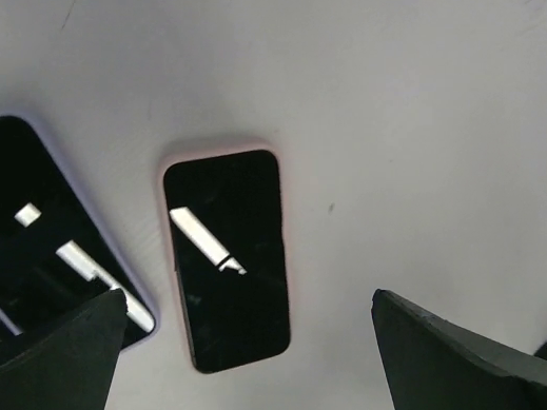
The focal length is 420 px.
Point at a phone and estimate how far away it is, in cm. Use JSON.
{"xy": [223, 195], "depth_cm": 24.4}
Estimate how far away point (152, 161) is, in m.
0.227
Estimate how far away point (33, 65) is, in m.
0.194
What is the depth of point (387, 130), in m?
0.262
